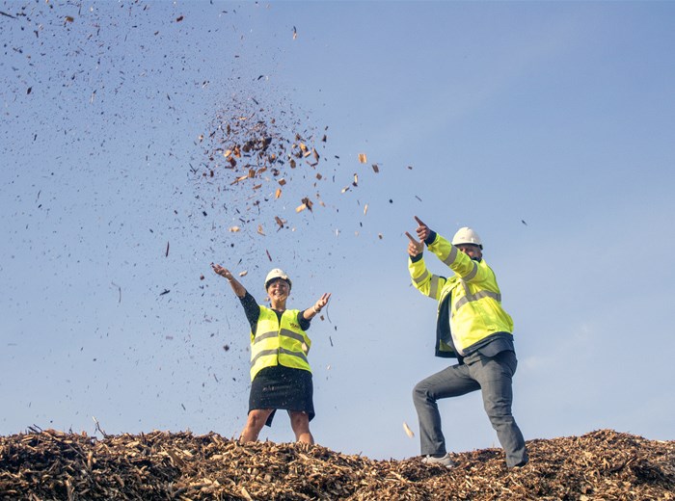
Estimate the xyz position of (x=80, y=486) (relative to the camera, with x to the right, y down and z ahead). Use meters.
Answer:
(-1.87, 1.72, 6.18)

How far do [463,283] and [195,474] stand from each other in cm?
368

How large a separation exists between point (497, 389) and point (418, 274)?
5.72 ft

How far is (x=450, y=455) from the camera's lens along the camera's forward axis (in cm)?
920

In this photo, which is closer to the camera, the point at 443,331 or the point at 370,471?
the point at 370,471

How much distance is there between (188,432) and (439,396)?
2745 millimetres

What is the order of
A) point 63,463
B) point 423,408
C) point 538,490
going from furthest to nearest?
point 423,408 > point 538,490 > point 63,463

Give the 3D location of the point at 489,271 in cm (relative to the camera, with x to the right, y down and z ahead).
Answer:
(165, 23, 923)

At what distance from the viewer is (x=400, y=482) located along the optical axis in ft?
24.7

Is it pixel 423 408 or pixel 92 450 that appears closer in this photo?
pixel 92 450

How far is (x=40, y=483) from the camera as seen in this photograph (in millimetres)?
6059

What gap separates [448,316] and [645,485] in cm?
260

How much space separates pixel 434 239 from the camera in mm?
8867

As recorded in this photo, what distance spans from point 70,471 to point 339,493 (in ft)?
7.20

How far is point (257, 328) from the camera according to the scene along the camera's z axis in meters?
9.91

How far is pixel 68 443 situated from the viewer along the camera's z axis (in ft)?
21.9

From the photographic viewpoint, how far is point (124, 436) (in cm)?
732

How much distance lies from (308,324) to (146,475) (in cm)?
375

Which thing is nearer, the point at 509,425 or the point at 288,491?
the point at 288,491

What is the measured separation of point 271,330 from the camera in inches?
386

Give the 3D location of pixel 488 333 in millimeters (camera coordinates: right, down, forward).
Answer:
(1561, 863, 8781)

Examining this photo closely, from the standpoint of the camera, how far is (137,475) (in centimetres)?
654

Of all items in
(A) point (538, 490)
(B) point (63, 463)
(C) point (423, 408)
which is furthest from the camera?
(C) point (423, 408)
